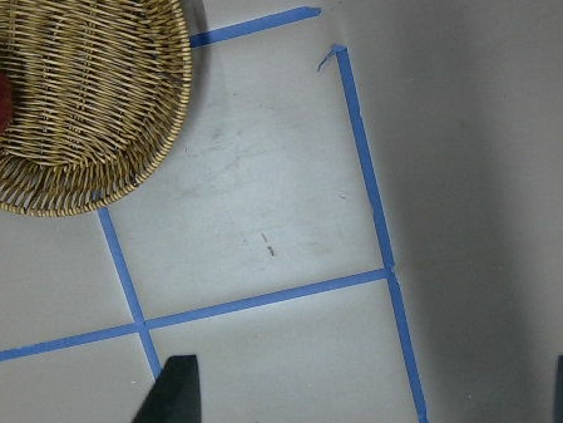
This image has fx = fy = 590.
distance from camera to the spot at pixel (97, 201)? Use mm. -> 512 mm
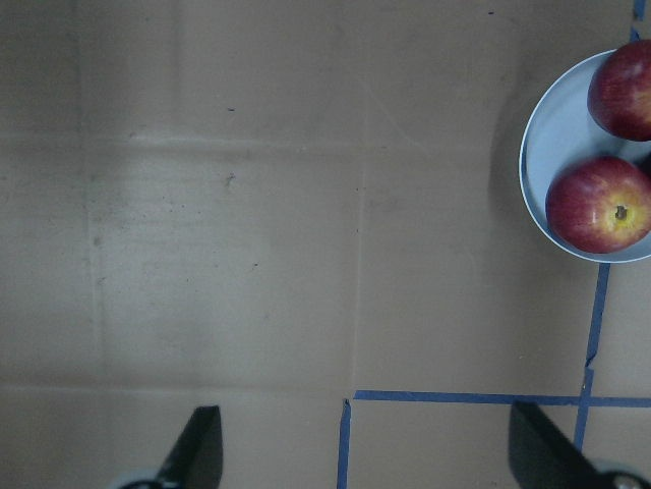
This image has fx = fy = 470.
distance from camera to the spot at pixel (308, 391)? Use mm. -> 471 mm
